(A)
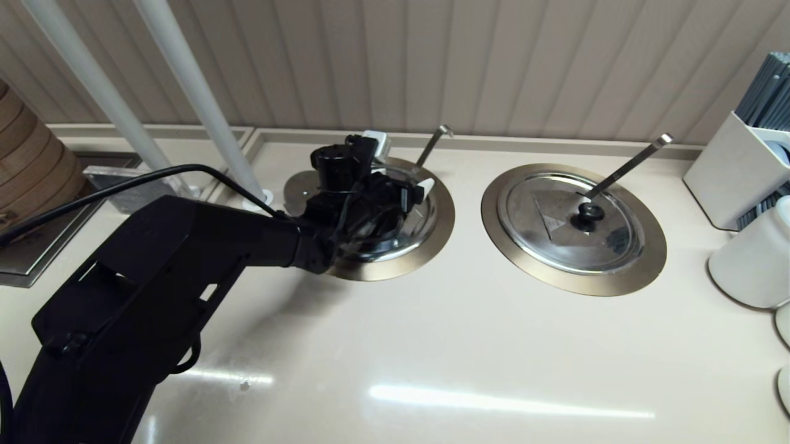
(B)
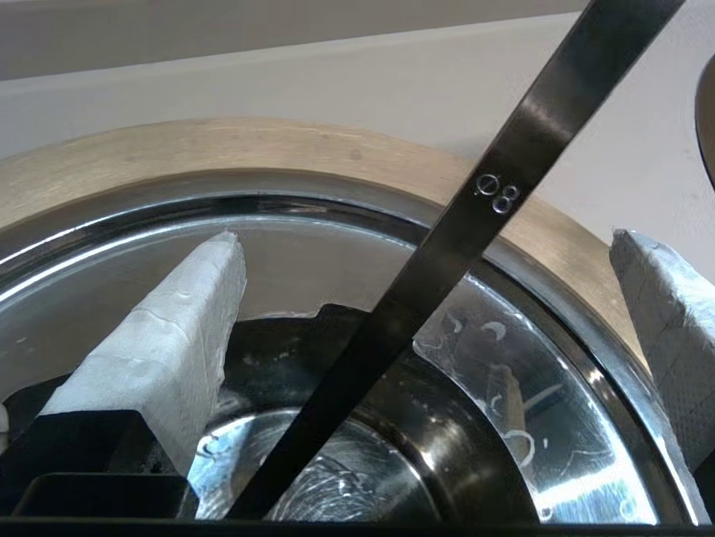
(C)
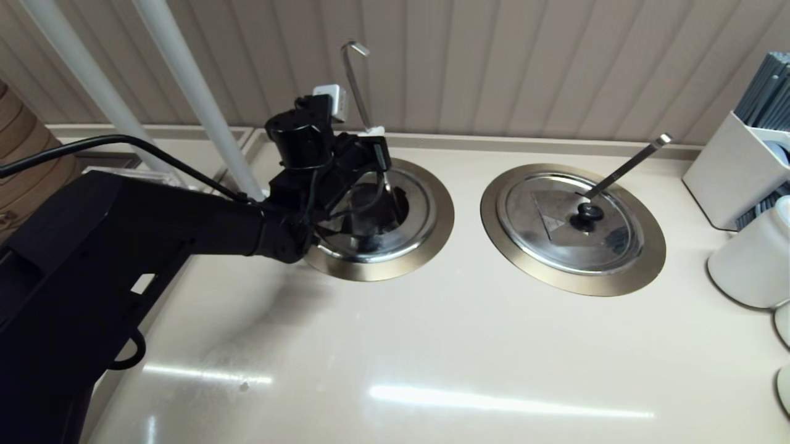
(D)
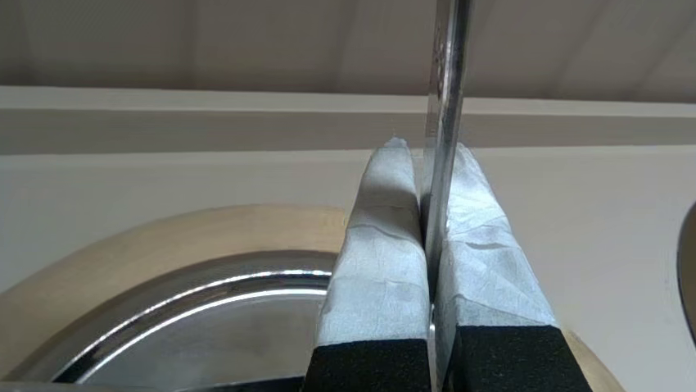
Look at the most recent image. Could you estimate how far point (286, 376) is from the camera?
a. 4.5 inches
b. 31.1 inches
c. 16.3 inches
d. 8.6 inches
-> d
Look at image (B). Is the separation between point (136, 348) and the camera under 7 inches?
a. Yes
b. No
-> a
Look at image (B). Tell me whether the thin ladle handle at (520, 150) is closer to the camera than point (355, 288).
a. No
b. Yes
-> b
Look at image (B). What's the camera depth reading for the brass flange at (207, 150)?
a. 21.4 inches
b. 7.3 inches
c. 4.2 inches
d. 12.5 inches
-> b
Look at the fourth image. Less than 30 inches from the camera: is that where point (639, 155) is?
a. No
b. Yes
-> b
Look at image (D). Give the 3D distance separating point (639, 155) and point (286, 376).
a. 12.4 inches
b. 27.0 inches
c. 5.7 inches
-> a
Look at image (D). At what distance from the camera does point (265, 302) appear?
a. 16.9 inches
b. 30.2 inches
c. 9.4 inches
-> c
